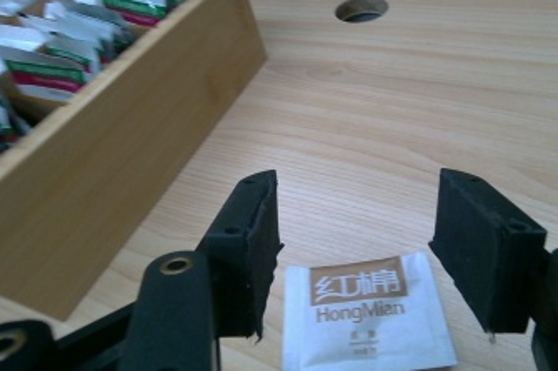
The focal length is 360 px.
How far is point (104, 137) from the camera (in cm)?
18.2
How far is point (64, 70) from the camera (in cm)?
18.4
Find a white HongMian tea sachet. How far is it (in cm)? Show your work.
Position in the image: (367, 313)
Endpoints: (283, 311), (443, 311)
Apparent size = 443 - 283 = 160 px
Physical size ≈ 7.1 cm
Distance from the camera = focal length · physical size / apparent size = 360 · 7.1 / 160 = 16.0 cm
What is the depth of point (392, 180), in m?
0.207
